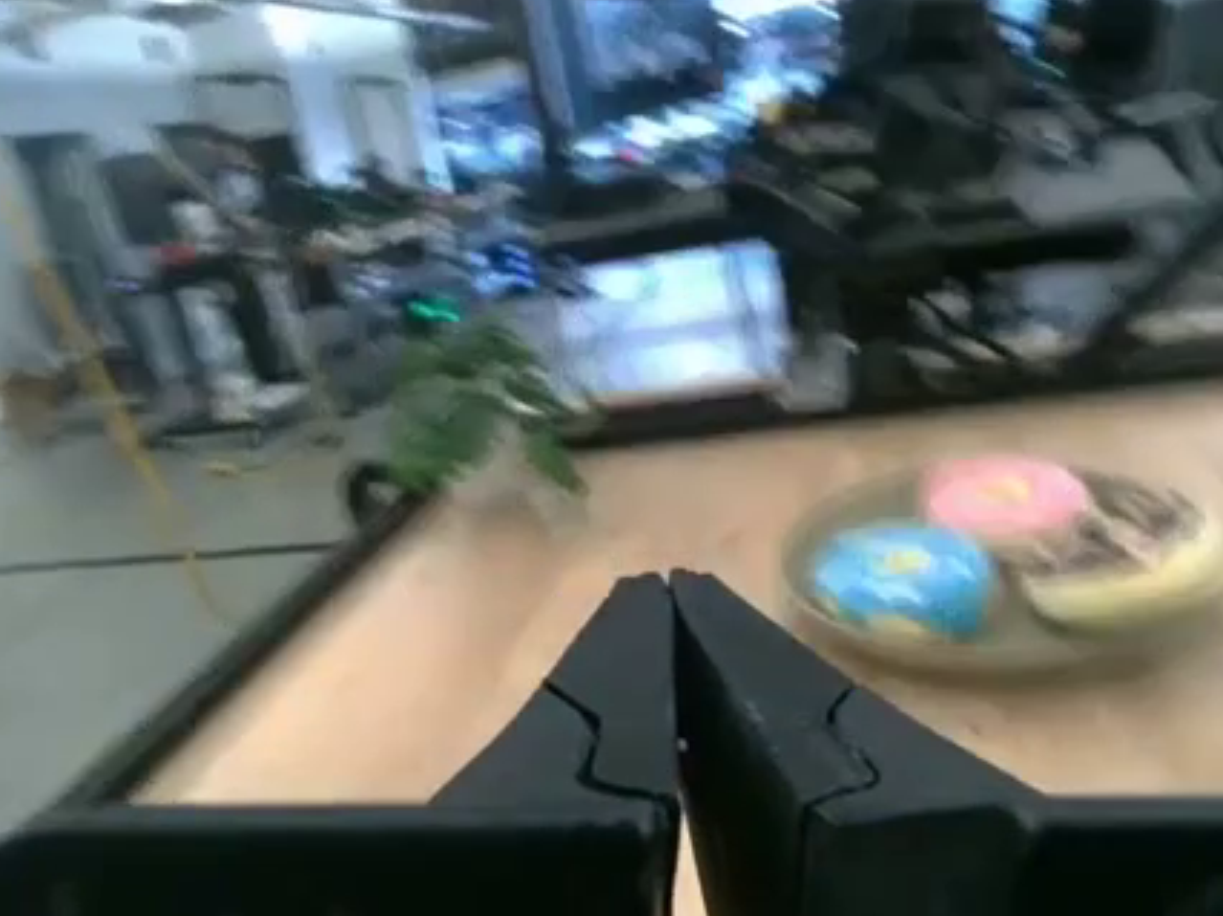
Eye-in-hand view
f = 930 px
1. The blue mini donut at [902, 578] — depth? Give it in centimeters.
42.7 centimeters
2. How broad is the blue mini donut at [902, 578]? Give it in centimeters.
8.3 centimeters
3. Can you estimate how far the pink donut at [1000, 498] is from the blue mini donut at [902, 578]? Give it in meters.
0.082 meters
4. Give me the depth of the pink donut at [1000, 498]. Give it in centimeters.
46.6 centimeters
